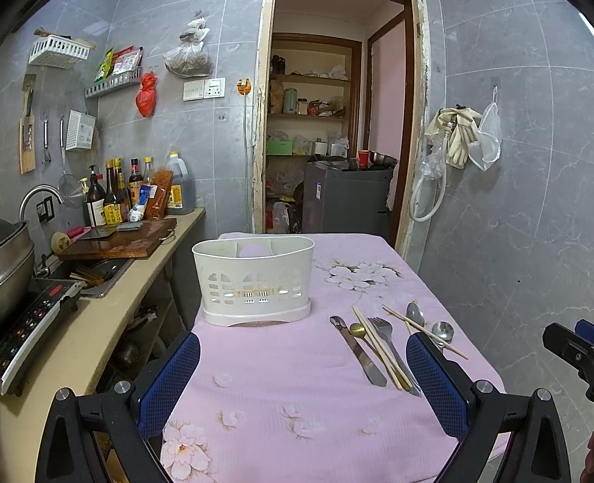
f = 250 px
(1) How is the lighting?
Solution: Bright and fairly even
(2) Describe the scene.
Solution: A small kitchen with grey tiled walls has a table covered by a pink floral cloth, holding a white plastic basket and some loose cutlery and chopsticks. A counter on the left holds bottles, a wooden board and a cooktop. Behind the table, a doorway opens onto shelves and a dark grey appliance, and gripper jaws show at the bottom of the view.
(3) Give me the depth of the white slotted utensil holder at pixel column 253, row 281. Give it in cm.
Solution: around 35.9 cm
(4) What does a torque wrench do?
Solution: It tightens a bolt or nut to a specific torque.
